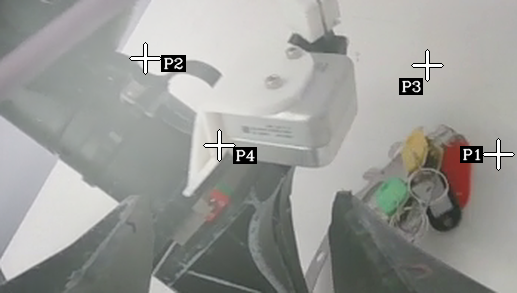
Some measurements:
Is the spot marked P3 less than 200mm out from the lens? No
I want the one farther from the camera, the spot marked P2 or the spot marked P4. My answer is the spot marked P2.
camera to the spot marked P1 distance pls Maybe 405mm.
